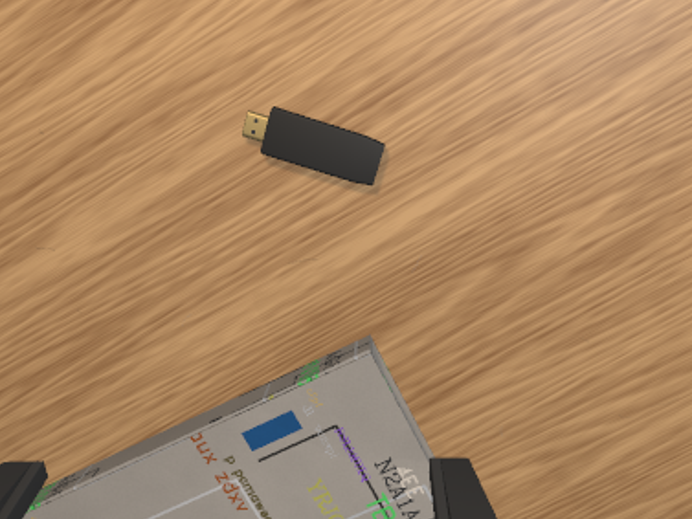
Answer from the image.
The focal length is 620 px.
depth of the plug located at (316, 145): 196 millimetres
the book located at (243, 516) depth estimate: 218 millimetres
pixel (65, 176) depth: 208 millimetres
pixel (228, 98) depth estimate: 199 millimetres
